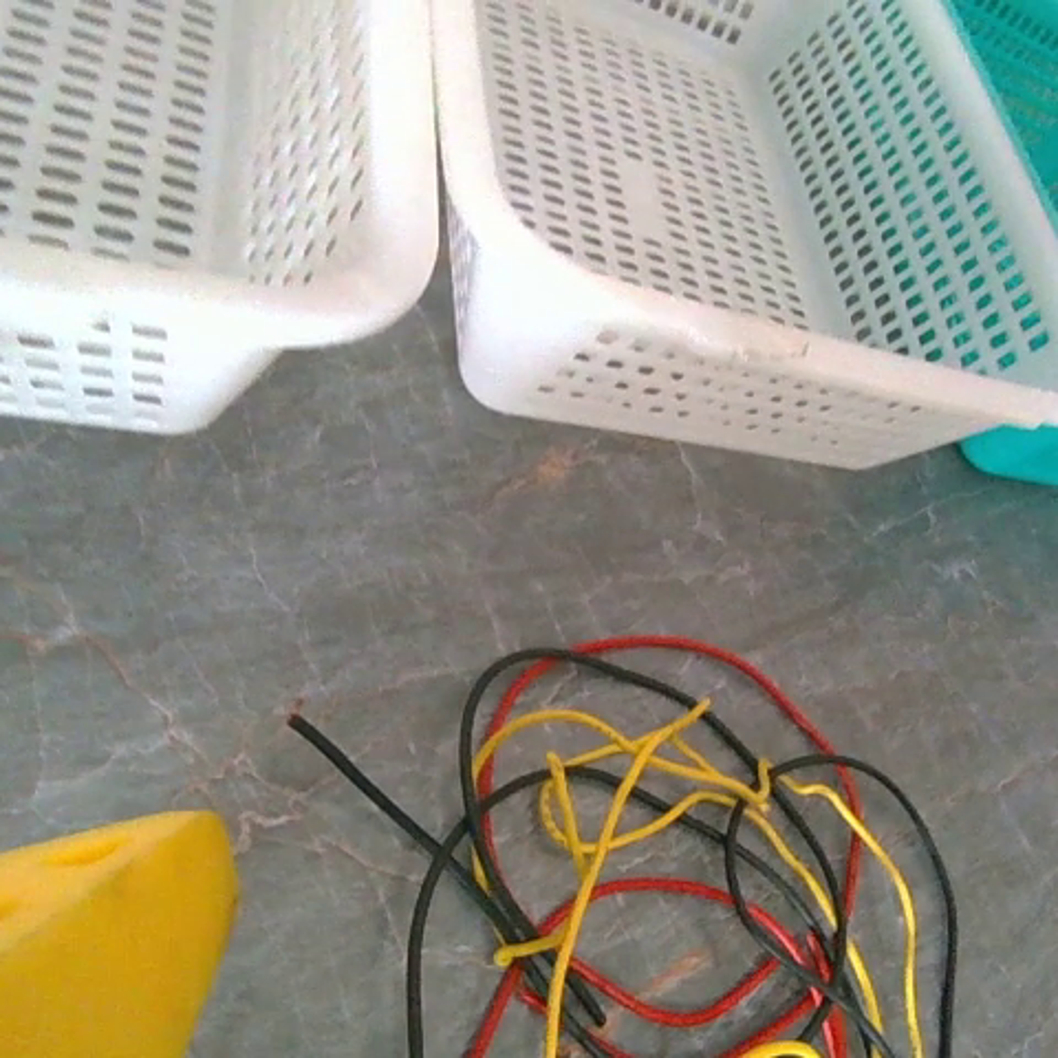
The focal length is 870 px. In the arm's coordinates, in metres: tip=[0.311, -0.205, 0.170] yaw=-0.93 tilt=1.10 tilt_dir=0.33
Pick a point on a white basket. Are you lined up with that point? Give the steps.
White basket: pixel (195, 181)
Where the gripper would land if it went straight down: (326, 974)
Gap right in the image ~ -0.090 m
Gap up in the image ~ 0.233 m
Image right, in the arm's axes = (cos(yaw), sin(yaw)) = (cos(-0.93), sin(-0.93)) = (0.598, -0.802)
Image up, in the arm's axes = (-sin(yaw), cos(yaw)) = (0.802, 0.598)
Move = gap right * image right + gap up * image up = -0.090 * (0.598, -0.802) + 0.233 * (0.802, 0.598) = (0.133, 0.212) m
Target = tip + move = (0.311, -0.205) + (0.133, 0.212) = (0.444, 0.007) m
Length of the move = sqrt(0.133**2 + 0.212**2) = 0.250 m
Lined up (within 0.02 m)? 0.250 >= 0.02, so no
